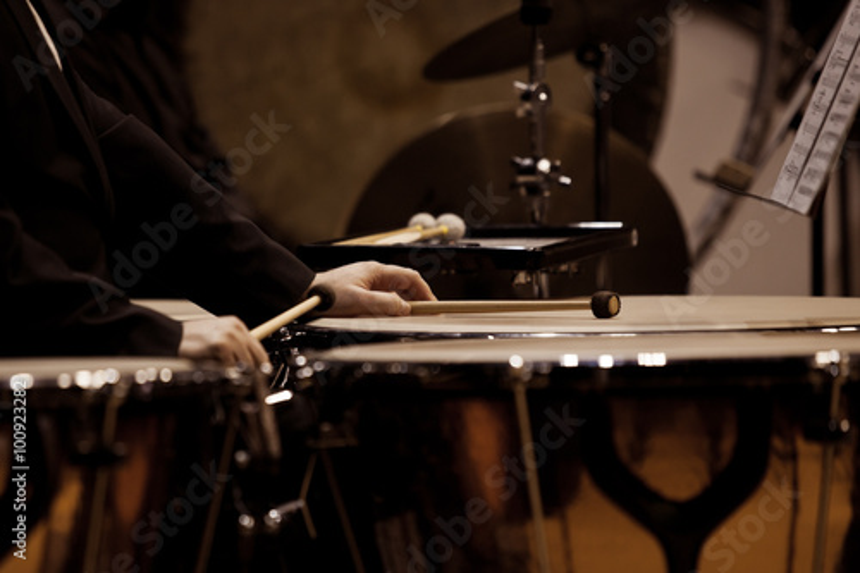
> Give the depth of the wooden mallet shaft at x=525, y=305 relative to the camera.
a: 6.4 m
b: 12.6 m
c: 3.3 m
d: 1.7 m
d
